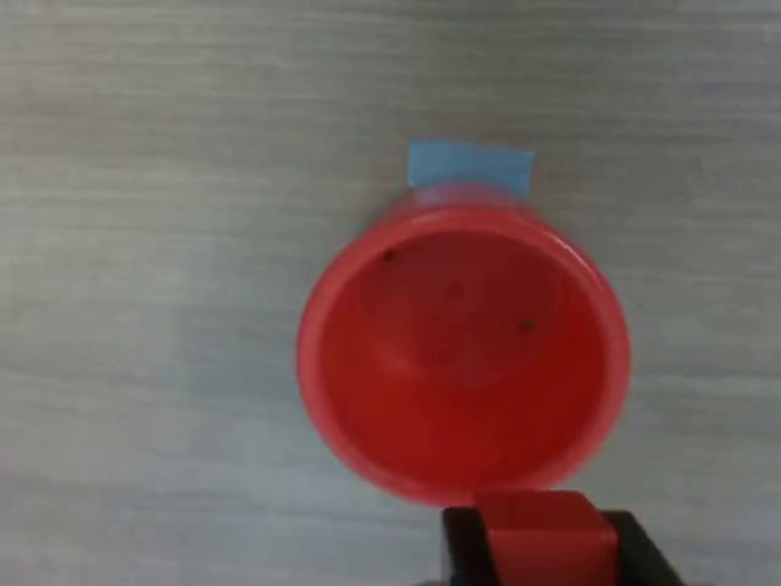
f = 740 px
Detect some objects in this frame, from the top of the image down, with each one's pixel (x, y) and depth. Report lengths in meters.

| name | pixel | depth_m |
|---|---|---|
| blue tape piece | [431, 162] | 0.270 |
| red plastic cup | [460, 347] | 0.284 |

